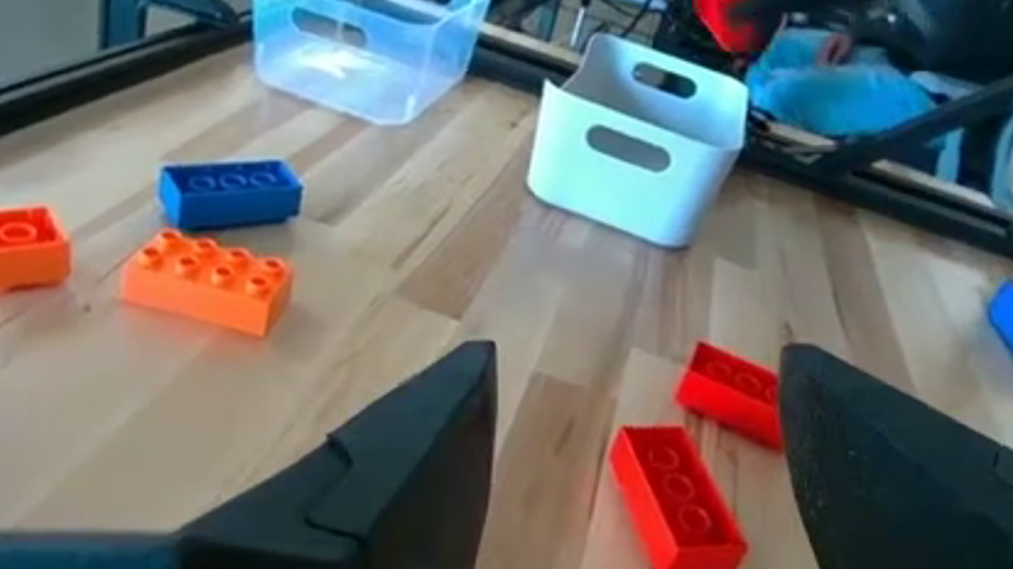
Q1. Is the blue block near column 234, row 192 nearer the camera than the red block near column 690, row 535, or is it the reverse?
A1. The nearer one is the red block.

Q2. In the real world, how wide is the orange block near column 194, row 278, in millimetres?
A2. Best guess: 35 millimetres.

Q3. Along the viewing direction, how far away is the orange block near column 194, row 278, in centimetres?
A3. Estimated at 34.6 centimetres.

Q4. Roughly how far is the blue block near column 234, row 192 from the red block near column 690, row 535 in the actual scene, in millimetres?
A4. Approximately 282 millimetres.

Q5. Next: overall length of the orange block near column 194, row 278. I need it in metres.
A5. 0.066 metres.

